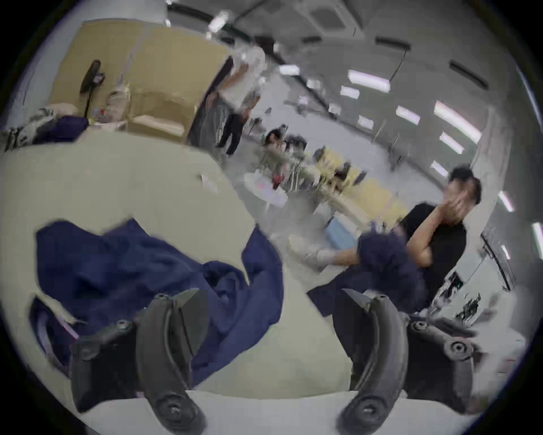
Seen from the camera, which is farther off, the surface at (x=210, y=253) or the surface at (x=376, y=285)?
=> Of the surface at (x=210, y=253) and the surface at (x=376, y=285), the camera is farther from the surface at (x=376, y=285).
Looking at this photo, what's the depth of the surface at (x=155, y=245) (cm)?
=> The distance from the camera to the surface at (x=155, y=245) comes out to 25.3 cm.
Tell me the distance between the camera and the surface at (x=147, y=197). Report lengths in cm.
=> The surface at (x=147, y=197) lies at roughly 32.7 cm from the camera.
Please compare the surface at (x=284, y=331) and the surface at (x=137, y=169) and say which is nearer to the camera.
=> Between the surface at (x=284, y=331) and the surface at (x=137, y=169), the lens is nearest to the surface at (x=284, y=331).
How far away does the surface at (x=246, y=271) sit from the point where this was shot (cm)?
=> Relative to the camera, the surface at (x=246, y=271) sits at a depth of 35.5 cm.
